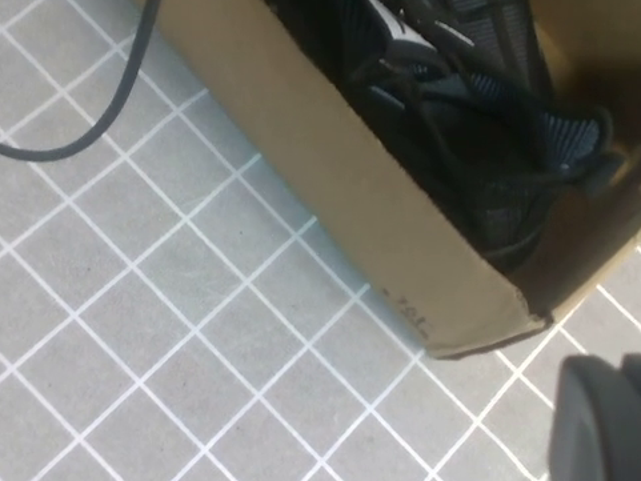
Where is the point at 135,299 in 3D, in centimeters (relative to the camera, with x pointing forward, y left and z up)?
(42.2, 9.8, -3.1)

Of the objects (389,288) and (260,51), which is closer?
(260,51)

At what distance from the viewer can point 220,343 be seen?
42.6 centimetres

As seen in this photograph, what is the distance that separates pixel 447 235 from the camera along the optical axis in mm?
341

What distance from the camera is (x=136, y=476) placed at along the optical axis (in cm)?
39.6

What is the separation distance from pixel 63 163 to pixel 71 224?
35mm

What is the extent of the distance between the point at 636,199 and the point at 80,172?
30.0 cm

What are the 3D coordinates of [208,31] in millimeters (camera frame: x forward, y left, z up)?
(412, 57, 107)

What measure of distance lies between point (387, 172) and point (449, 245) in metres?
0.042

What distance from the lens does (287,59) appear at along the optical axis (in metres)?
0.360

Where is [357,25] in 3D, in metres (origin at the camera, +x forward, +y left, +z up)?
(0.367, -0.017, 0.097)

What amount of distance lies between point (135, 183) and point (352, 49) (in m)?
0.146

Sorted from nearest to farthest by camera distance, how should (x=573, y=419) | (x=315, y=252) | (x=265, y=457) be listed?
(x=573, y=419), (x=265, y=457), (x=315, y=252)

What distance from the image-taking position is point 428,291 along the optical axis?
0.391 metres

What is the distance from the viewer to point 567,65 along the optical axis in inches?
20.93

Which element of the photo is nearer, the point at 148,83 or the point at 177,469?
the point at 177,469

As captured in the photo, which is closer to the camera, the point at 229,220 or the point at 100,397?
the point at 100,397

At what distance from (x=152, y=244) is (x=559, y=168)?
0.697ft

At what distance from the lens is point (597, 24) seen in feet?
1.649

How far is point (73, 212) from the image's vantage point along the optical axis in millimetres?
428

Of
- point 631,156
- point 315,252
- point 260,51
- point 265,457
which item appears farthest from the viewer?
point 631,156

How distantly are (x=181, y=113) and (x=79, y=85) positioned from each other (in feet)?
0.190

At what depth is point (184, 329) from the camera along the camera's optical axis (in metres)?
0.424
